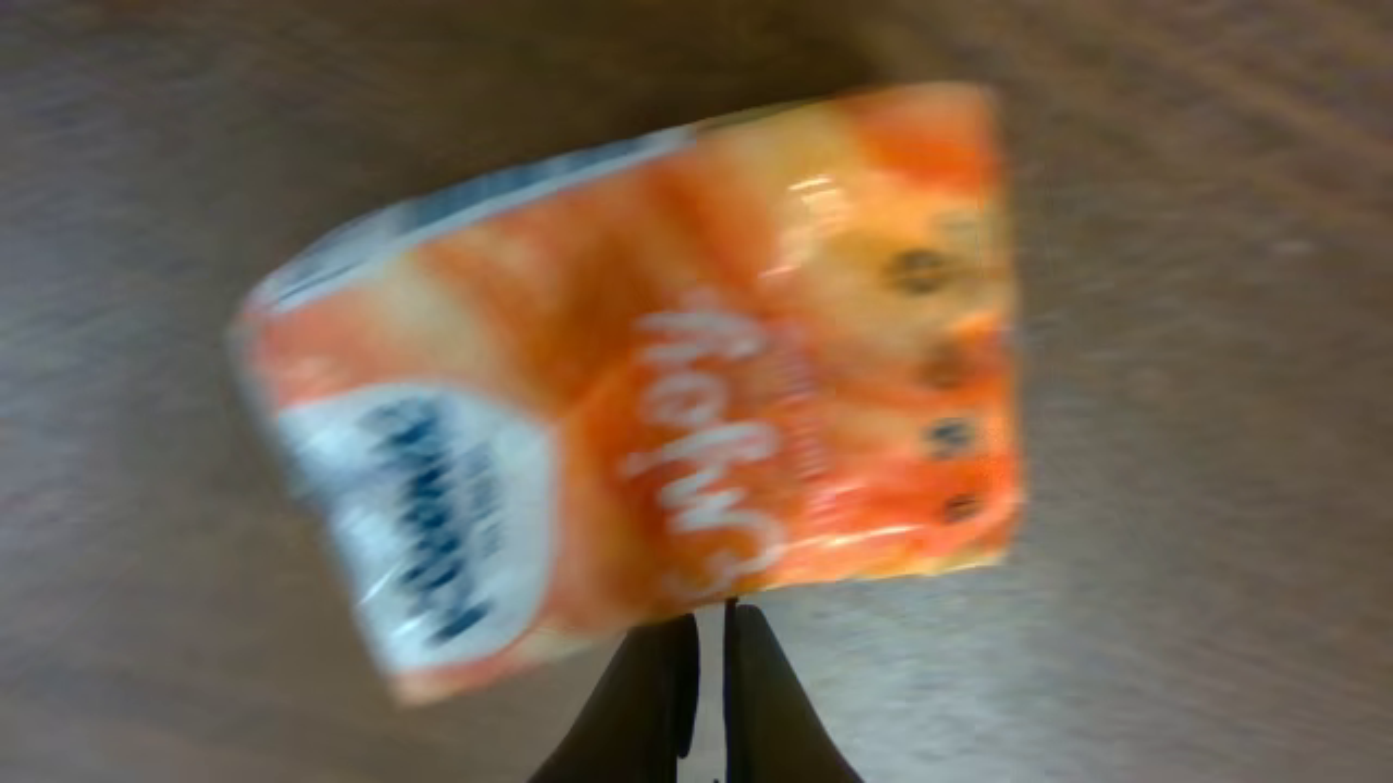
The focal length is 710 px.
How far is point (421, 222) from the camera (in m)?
0.067
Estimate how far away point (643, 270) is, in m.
0.067
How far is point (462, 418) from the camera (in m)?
0.069
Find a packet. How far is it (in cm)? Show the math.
Location: (632, 370)
Endpoints: (593, 151), (705, 600)
Size in pixels = sqrt((705 - 593)**2 + (600 - 151)**2) = 463 px
Actual size ~ 4.6 cm
Distance from the camera = focal length * actual size / size in pixels = 710 * 4.6 / 463 = 7.1 cm
